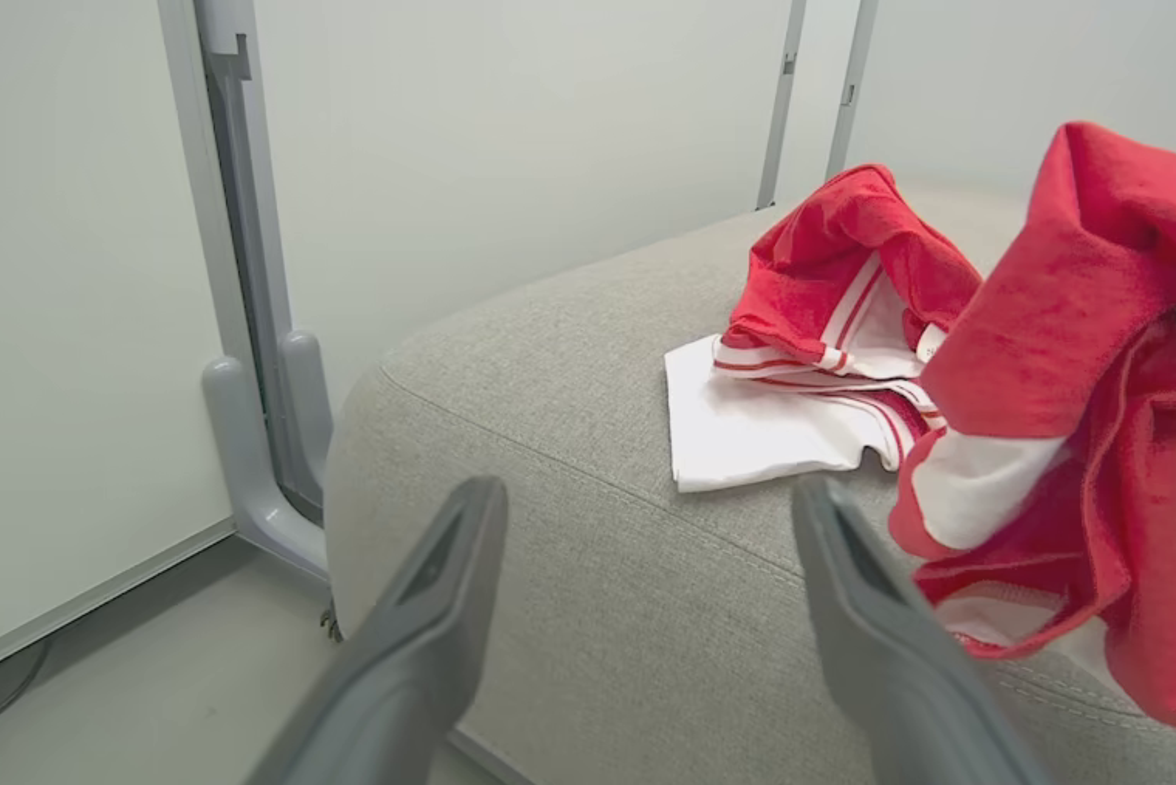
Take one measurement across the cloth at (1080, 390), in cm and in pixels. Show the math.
Actual span: about 13.1 cm
Edge pixels: (1002, 657), (1152, 149)
Span in the image = sqrt((1152 - 1002)^2 + (657 - 149)^2) = 530 px
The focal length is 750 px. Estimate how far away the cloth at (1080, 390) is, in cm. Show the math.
Distance = focal length * actual span / span in the image = 750 * 13.1 / 530 = 18.5 cm
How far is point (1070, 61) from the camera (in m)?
1.130
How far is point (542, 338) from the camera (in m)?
0.486
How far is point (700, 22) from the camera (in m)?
1.105
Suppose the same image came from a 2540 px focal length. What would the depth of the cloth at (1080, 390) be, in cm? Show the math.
Distance = focal length * actual span / span in the image = 2540 * 13.1 / 530 = 62.8 cm
